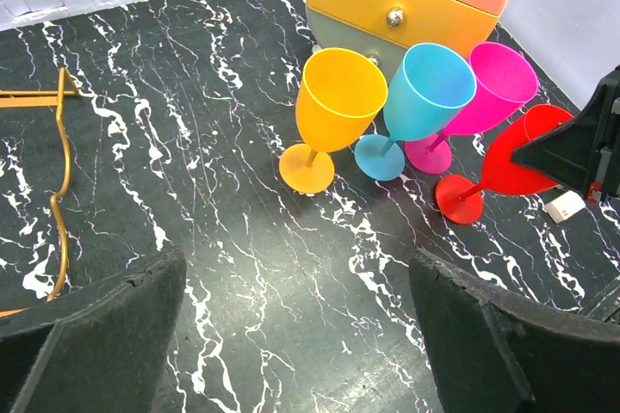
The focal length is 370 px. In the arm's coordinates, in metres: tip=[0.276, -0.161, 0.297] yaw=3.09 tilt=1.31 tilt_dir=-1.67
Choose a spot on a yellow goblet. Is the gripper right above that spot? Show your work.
Yellow goblet: pixel (343, 89)
Where the gripper would land: (245, 333)
Error right in the image ≈ 0.079 m
Error up in the image ≈ 0.238 m
Image right, in the arm's axes = (cos(yaw), sin(yaw)) = (cos(3.09), sin(3.09)) = (-0.999, 0.052)
Image up, in the arm's axes = (-sin(yaw), cos(yaw)) = (-0.052, -0.999)
Move = error right * image right + error up * image up = 0.079 * (-0.999, 0.052) + 0.238 * (-0.052, -0.999) = (-0.091, -0.234) m
New position = tip + move = (0.276, -0.161) + (-0.091, -0.234) = (0.185, -0.395) m
Length of the move = sqrt((-0.091)^2 + (-0.234)^2) = 0.251 m
Lined up (within 0.02 m)? 0.251 >= 0.02, so no
